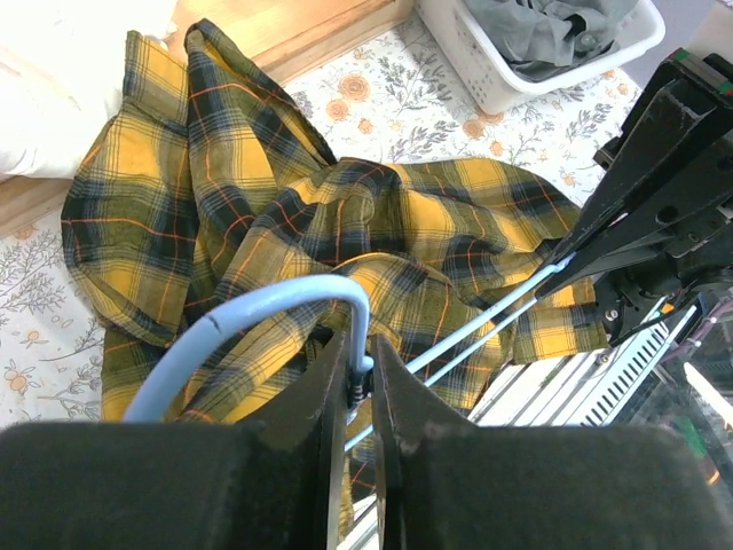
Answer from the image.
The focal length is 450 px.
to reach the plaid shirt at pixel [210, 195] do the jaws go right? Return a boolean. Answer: false
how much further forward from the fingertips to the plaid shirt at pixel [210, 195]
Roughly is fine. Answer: around 24 centimeters
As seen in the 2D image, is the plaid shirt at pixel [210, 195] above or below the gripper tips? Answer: above
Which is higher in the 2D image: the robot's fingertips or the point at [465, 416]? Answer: the robot's fingertips
